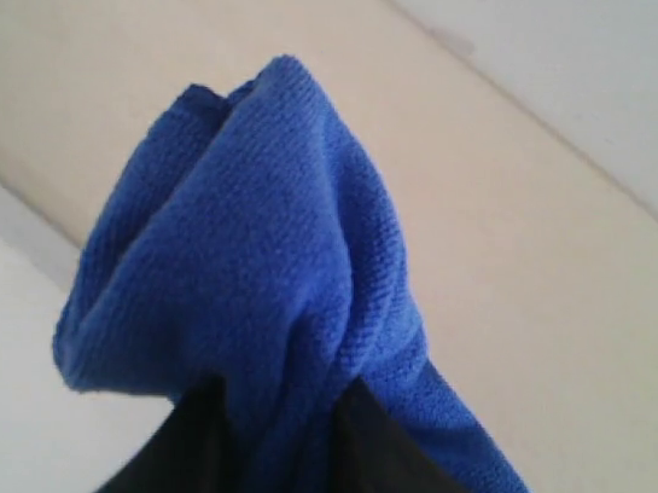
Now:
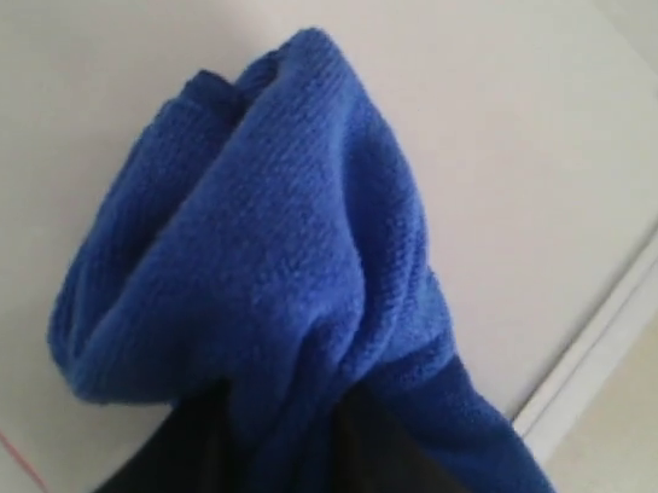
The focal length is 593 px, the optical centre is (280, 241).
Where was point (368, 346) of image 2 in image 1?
moved
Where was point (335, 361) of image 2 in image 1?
moved
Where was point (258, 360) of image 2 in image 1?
moved
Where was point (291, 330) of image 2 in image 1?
moved
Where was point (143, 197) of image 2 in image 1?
moved
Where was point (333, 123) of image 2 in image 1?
moved
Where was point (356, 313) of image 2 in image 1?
moved
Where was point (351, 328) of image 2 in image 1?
moved
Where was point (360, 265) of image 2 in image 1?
moved
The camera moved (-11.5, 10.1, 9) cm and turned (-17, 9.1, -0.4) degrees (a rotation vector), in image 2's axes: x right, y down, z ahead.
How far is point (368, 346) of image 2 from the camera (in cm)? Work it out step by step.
Match in image 1: it moved, so can't triangulate
Depth by eye ≈ 9.7 cm
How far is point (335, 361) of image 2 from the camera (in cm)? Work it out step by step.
Match in image 1: it moved, so can't triangulate
Depth by eye ≈ 9.3 cm
